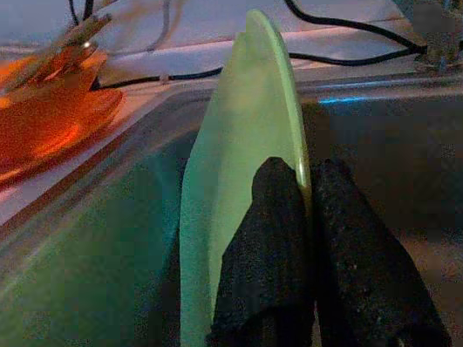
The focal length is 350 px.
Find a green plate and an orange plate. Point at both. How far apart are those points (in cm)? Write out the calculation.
Green plate: at (253, 120), depth ≈ 17.1 cm
Orange plate: at (100, 105), depth ≈ 31.3 cm
Gap in the image plane ≈ 14.8 cm
Depth gap = 31.3 - 17.1 = 14.2 cm
Distance = sqrt(gap in the image plane^2 + depth gap^2) = sqrt(14.8^2 + 14.2^2) = 20.5 cm
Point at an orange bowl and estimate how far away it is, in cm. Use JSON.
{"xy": [36, 114], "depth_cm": 24.5}
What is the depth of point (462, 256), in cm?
32.8
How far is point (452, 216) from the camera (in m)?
0.328
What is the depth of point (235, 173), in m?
0.193
